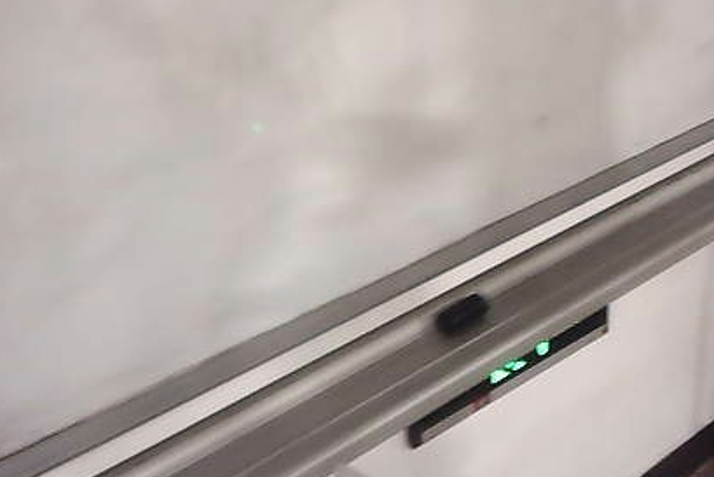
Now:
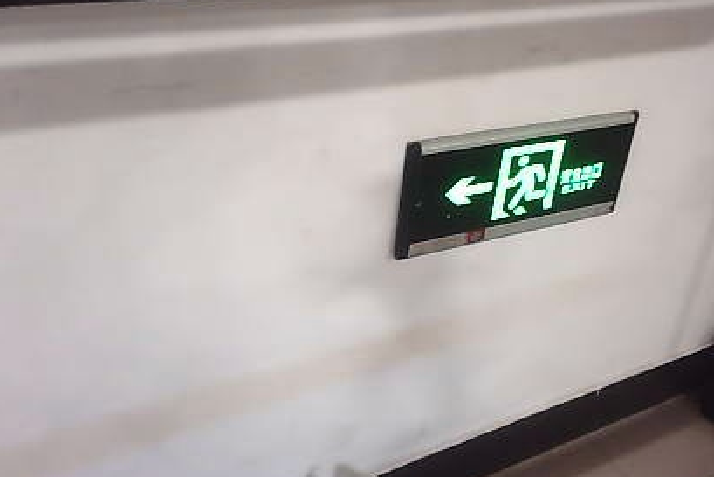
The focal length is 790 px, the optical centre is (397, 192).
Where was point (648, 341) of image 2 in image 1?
[670, 423]
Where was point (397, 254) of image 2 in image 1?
[413, 443]
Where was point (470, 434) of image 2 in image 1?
out of view
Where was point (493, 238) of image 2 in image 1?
[499, 397]
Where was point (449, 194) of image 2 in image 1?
hidden
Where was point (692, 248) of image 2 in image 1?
[690, 332]
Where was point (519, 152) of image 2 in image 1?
hidden
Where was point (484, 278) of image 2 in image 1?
[499, 431]
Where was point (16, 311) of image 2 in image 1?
out of view
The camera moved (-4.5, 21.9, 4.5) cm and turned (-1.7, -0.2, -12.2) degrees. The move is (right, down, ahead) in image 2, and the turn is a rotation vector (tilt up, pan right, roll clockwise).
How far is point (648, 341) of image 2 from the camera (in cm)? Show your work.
Same point in image 1: (670, 423)
Lens distortion: small
With the camera's turn undone = (670, 423) rotated by (1.7, 0.2, 12.2) degrees = (618, 450)
Shift in y = 450 - 341 = 109 px
Pixels from centre = 450 - 192 = 258 px
Depth = (focal length * move down - pixels from centre * move ahead) / shift = (790 * 21.9 - 258 * 4.5) / 109 = (17301 - 1161) / 109 = 16140 / 109 = 148.1 cm
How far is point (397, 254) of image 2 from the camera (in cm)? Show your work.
Same point in image 1: (413, 443)
Lens distortion: small
With the camera's turn undone = (413, 443) rotated by (1.7, 0.2, 12.2) degrees = (365, 416)
Shift in y = 416 - 254 = 162 px
Pixels from centre = 416 - 192 = 224 px
Depth = (focal length * move down - pixels from centre * move ahead) / shift = (790 * 21.9 - 224 * 4.5) / 162 = (17301 - 1008) / 162 = 16293 / 162 = 100.6 cm
